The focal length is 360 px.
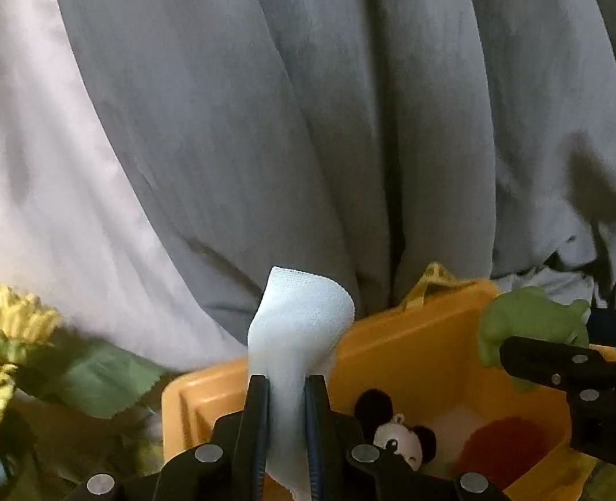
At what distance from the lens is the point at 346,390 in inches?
10.44

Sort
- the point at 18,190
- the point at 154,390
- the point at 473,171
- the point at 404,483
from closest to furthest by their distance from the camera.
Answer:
the point at 404,483, the point at 18,190, the point at 154,390, the point at 473,171

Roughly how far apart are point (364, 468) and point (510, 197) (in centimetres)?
39.1

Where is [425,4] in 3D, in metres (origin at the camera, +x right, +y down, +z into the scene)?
(0.098, -0.205, 0.229)

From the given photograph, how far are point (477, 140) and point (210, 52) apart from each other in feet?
0.73

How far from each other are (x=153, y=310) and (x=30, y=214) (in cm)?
13.9

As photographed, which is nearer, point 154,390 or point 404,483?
point 404,483

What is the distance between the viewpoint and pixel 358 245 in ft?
1.00

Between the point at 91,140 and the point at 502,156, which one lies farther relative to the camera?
the point at 502,156

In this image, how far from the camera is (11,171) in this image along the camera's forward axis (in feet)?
0.62

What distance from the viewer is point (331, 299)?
0.450 feet

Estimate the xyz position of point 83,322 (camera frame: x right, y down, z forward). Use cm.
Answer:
(-18.2, 5.4, 24.1)

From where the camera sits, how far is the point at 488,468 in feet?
0.64

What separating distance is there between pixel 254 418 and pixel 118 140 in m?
0.27

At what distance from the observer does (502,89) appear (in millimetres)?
314

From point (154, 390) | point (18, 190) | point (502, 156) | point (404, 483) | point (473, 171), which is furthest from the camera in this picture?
point (502, 156)

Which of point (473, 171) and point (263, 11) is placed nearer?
point (263, 11)

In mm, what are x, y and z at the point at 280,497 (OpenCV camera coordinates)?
(-21, 211, 252)

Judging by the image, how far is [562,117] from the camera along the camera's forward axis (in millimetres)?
277

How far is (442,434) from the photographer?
0.29 m

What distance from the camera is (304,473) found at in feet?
0.36

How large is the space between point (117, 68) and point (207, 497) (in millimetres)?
279

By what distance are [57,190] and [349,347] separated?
264 millimetres
